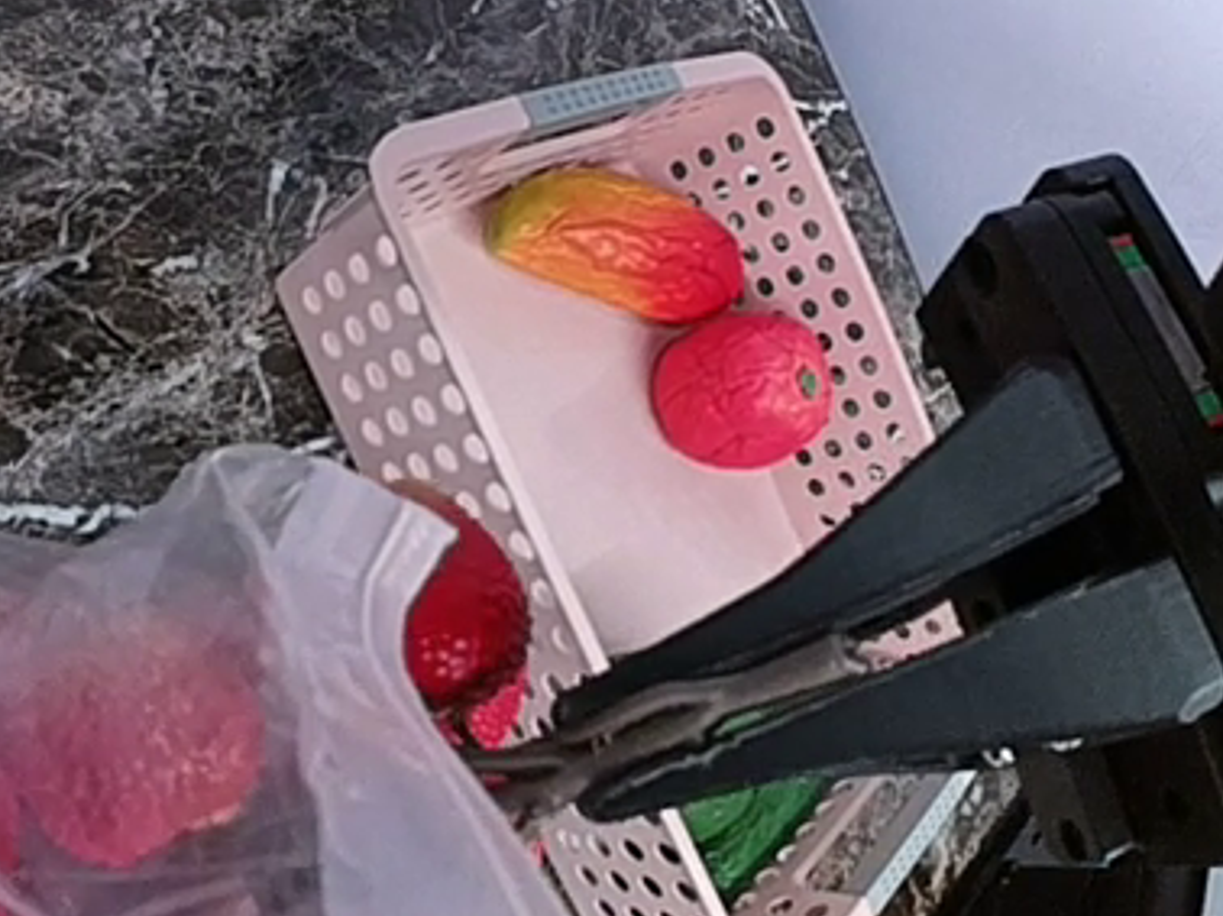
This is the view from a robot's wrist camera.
is the red round fruit at 739,393 less than 30 millimeters across
[1] No
[2] Yes
Answer:
[1]
In the image, does the basket at 668,548 appear up or down from the red round fruit at 739,393?
[1] down
[2] up
Answer:
[1]
